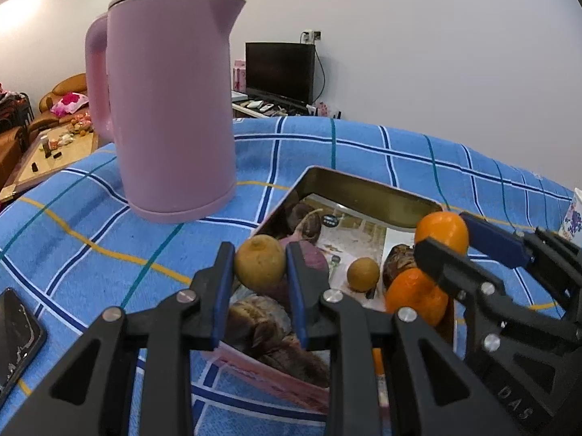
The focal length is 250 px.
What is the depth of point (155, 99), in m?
0.182
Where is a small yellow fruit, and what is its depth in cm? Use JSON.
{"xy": [258, 265], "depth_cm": 10.3}
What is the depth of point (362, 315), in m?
0.066
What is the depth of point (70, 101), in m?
2.295
